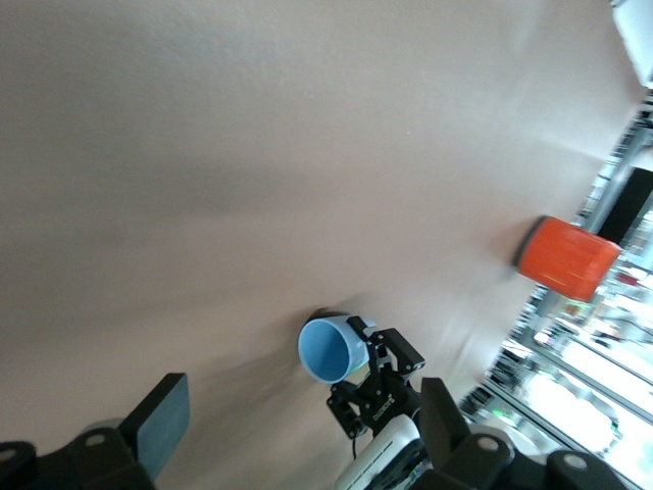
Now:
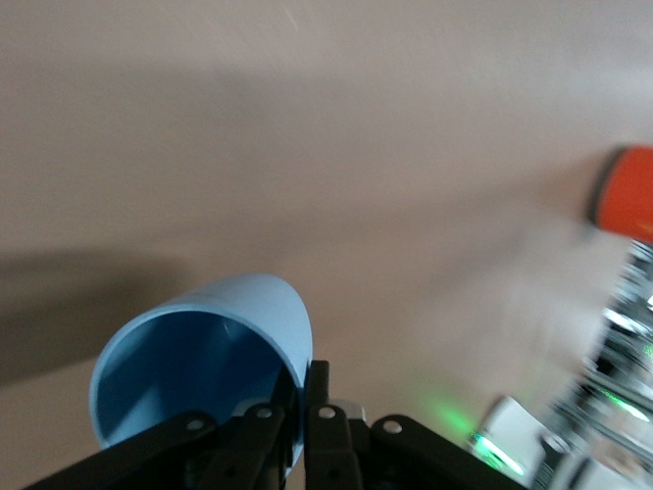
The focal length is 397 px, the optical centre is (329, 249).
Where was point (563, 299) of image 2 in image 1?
[484, 319]
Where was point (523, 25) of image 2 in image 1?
[507, 139]
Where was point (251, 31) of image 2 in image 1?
[389, 139]
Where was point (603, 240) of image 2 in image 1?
[518, 281]
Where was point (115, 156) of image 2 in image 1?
[317, 197]
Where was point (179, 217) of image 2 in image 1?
[327, 233]
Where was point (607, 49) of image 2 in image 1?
[547, 155]
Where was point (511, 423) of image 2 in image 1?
hidden
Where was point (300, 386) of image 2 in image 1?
on the gripper
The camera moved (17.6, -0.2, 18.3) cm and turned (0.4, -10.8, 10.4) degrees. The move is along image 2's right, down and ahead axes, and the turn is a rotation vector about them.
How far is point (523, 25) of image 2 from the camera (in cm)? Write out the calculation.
In image 1: (507, 139)
Lens distortion: small
Corrected for the turn = (507, 139) rotated by (-0.4, 10.8, -10.4) degrees = (579, 90)
Parallax in y = 90 - 25 = 65 px
Pixels from centre = 90 - 249 = -159 px
Depth = (focal length * move down - pixels from centre * move ahead) / parallax = (397 * (-0.2) - (-159) * 18.3) / 65 = (-79.4 - (-2909.7)) / 65 = 2830.3 / 65 = 43.5 cm
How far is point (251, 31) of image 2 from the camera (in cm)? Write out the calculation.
In image 1: (389, 139)
Lens distortion: small
Corrected for the turn = (389, 139) rotated by (-0.4, 10.8, -10.4) degrees = (446, 121)
Parallax in x = 446 - 251 = 195 px
Pixels from centre = 446 - 329 = 117 px
Depth = (focal length * move right - pixels from centre * move ahead) / parallax = (397 * 17.6 - 117 * 18.3) / 195 = (6987.2 - 2141.1) / 195 = 4846.1 / 195 = 24.9 cm
